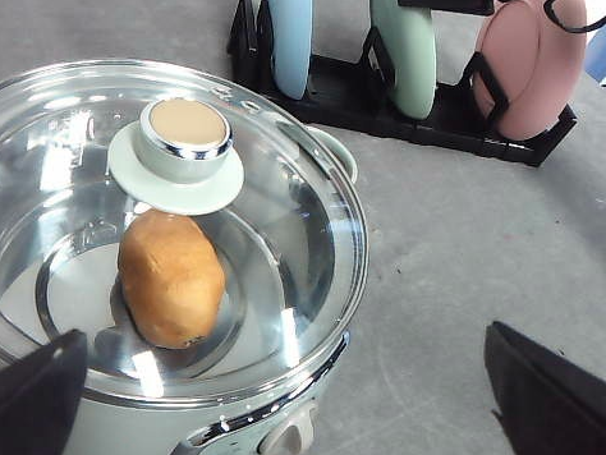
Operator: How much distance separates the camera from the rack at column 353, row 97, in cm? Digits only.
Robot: 69.6
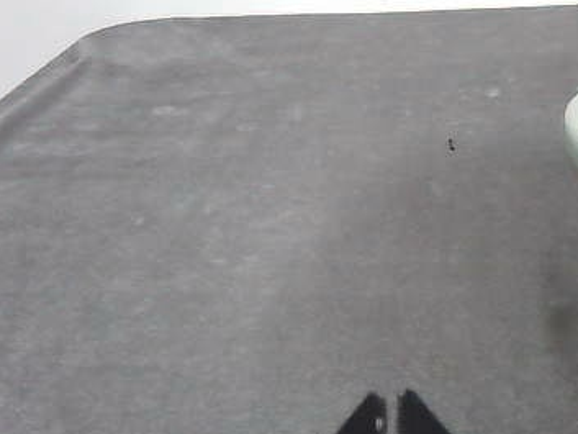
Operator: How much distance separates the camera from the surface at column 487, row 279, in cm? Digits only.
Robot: 34.4
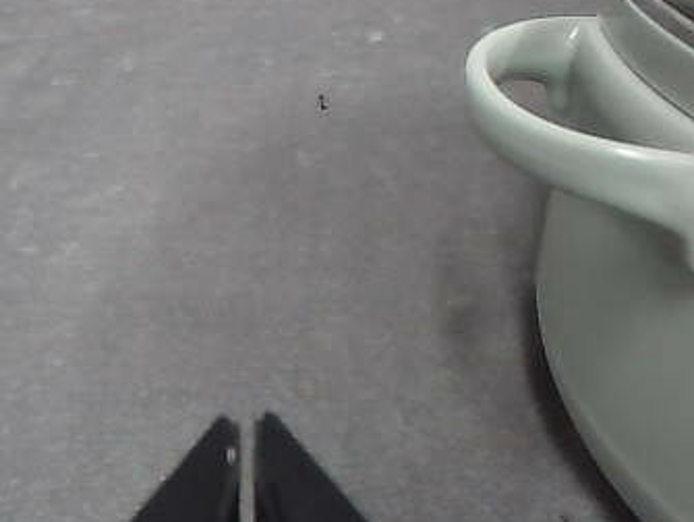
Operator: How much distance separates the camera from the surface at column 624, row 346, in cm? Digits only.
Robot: 22.2
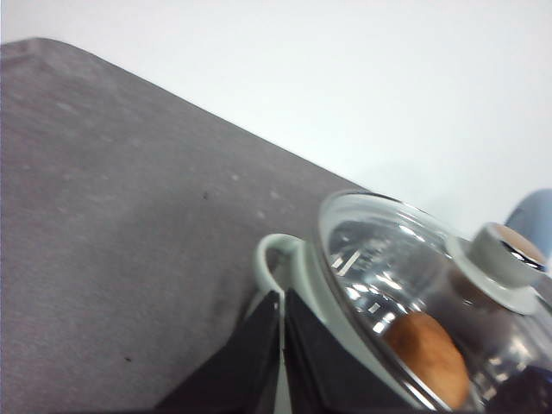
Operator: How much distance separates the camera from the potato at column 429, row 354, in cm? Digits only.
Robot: 28.2
